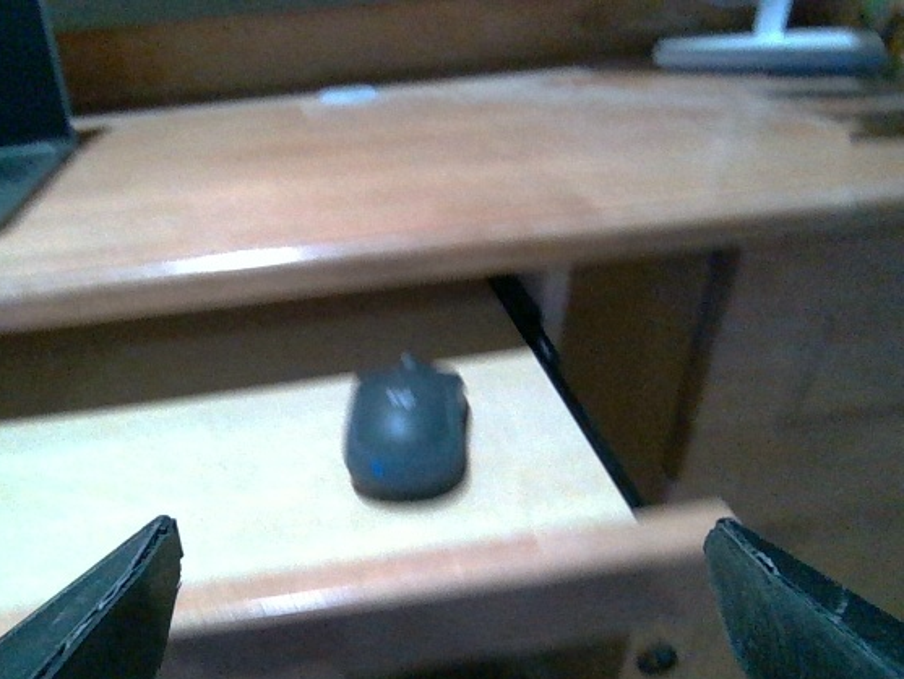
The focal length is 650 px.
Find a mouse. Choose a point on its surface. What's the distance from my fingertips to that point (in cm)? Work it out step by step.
Where the fingertips would meet: pixel (435, 542), depth: about 10.0 cm
Mouse: pixel (408, 413), depth: about 28.9 cm
Ahead = object depth - fingertip depth = 28.9 - 10.0 = 18.9 cm
Right of the fingertips: about 0.2 cm
Down from the fingertips: about -1.5 cm
Straight-line distance = sqrt(ahead^2 + right^2 + down^2) = sqrt(18.9^2 + 0.2^2 + (-1.5)^2) = 19.0 cm
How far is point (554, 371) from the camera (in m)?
0.373
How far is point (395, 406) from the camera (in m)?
0.292
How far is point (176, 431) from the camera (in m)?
0.349
